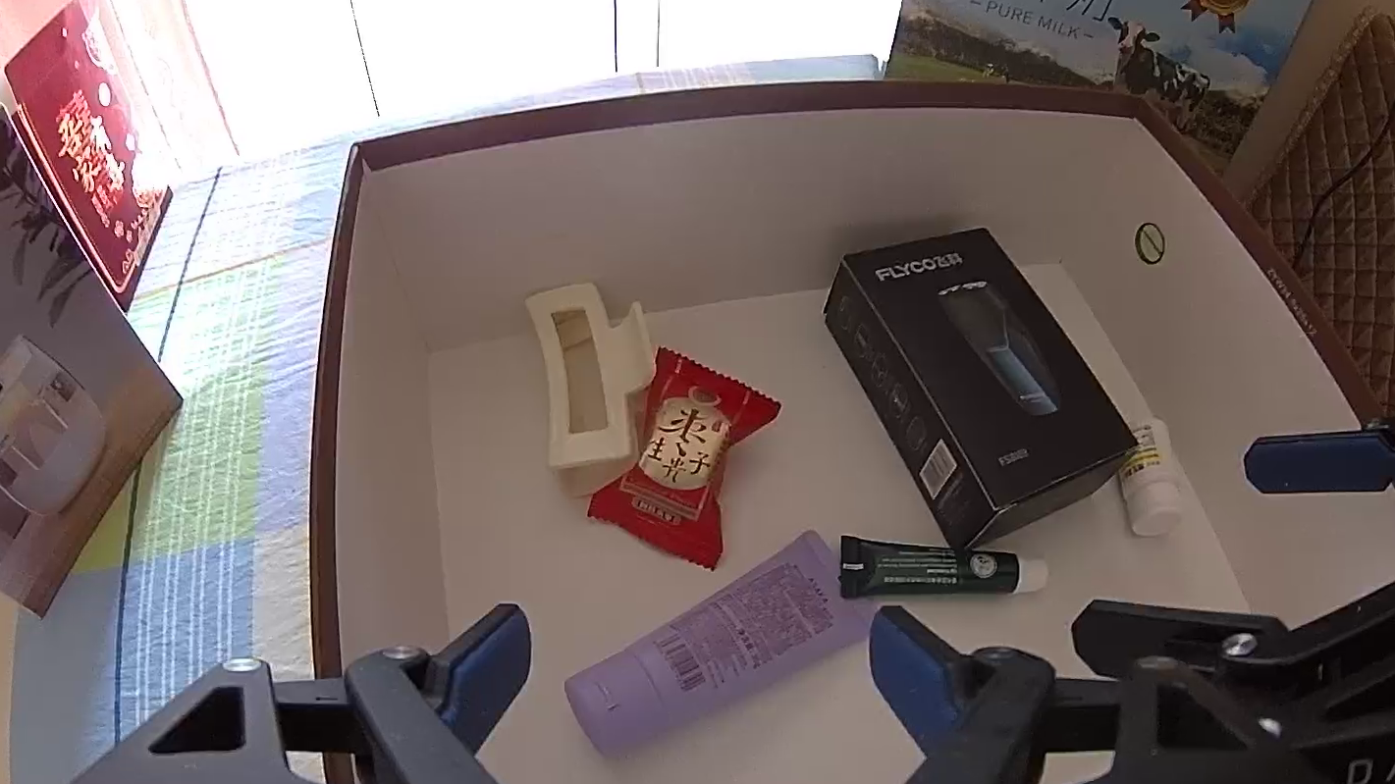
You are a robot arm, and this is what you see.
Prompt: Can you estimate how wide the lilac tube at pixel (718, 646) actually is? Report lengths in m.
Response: Maybe 0.035 m.

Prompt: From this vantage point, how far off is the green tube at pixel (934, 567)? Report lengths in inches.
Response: Maybe 10.2 in.

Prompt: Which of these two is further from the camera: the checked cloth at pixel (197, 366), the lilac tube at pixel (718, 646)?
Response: I'd go with the checked cloth.

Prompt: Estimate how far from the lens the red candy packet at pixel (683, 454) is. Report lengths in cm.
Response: 26.2 cm, roughly.

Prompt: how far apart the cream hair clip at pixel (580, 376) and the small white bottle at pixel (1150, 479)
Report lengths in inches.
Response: About 9.6 in apart.

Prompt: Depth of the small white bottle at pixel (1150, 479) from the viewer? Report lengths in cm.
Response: Depth: 27.3 cm.

